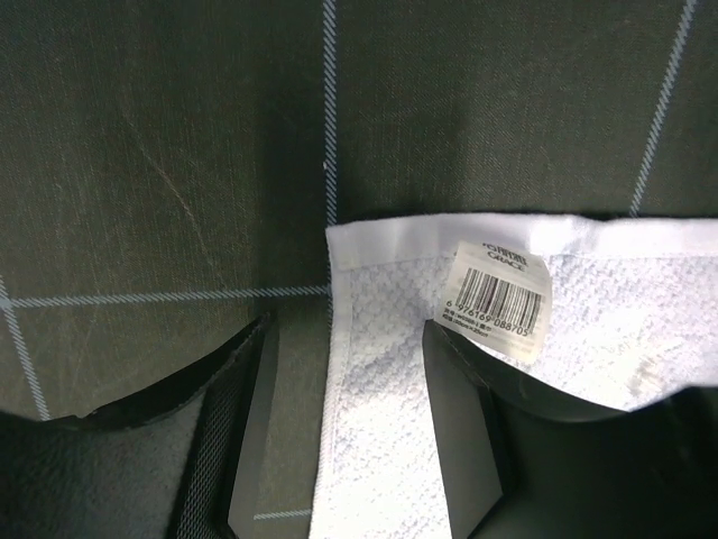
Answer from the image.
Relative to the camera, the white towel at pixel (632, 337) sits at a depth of seventeen centimetres.
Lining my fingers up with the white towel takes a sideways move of eleven centimetres right.
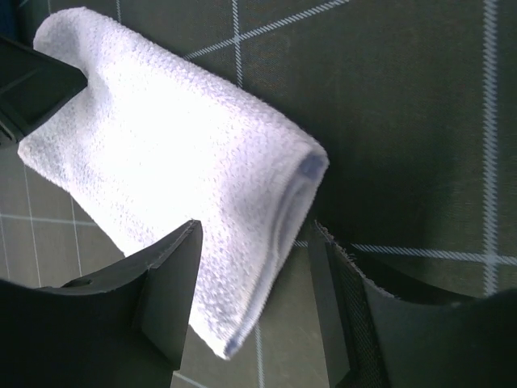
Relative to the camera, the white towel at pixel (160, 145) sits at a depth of nineteen centimetres.
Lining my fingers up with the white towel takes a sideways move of six centimetres left.
